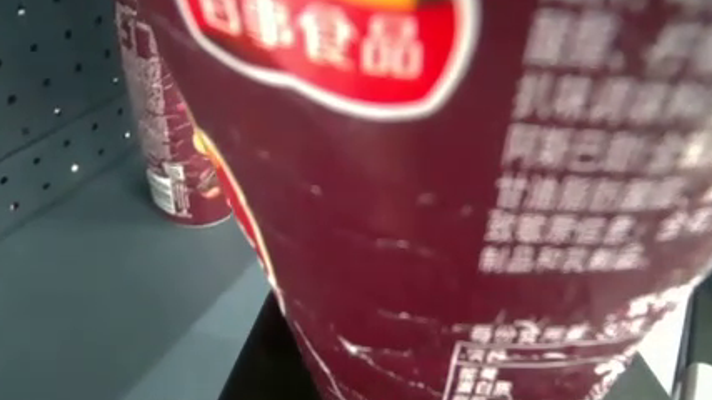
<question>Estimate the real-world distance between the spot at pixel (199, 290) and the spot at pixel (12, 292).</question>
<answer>106 mm.</answer>
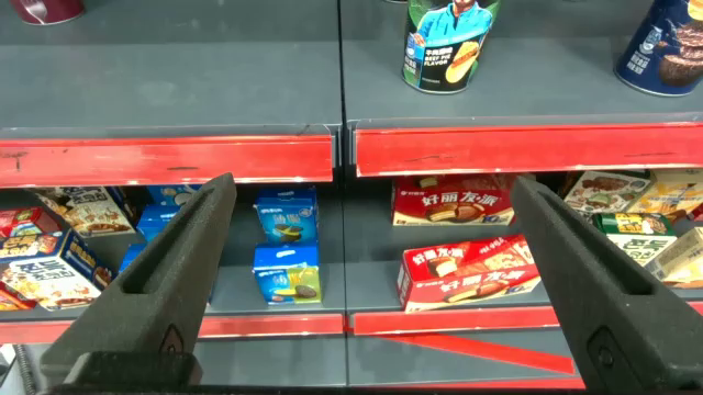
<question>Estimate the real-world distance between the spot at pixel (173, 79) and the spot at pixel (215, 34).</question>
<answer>84 mm.</answer>
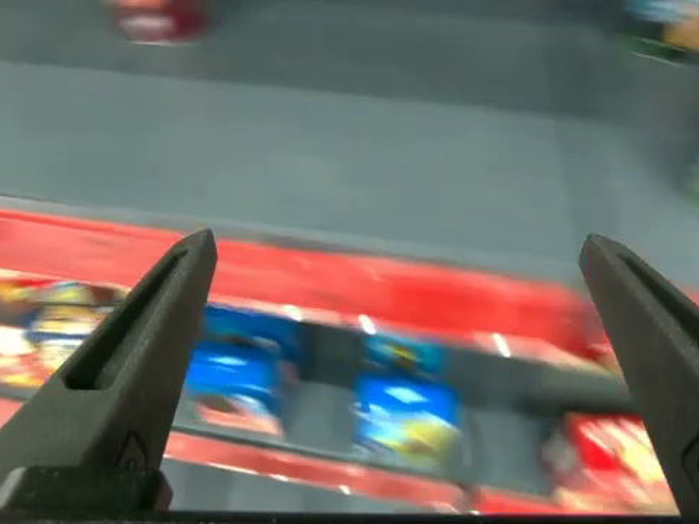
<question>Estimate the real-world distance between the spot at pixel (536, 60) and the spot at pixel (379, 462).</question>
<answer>434 mm.</answer>
